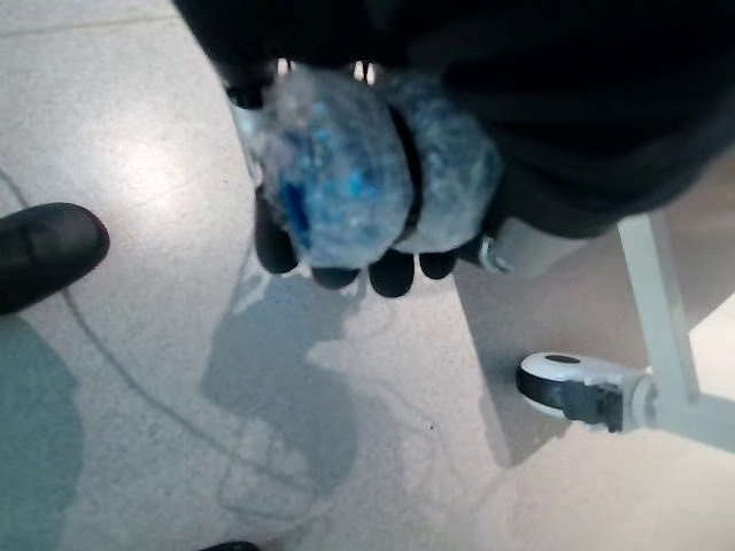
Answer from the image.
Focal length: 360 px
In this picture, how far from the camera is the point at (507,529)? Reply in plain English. That's 51.0 centimetres.
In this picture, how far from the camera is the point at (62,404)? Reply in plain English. That's 32.4 centimetres.
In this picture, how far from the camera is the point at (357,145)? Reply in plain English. That's 7.5 centimetres.
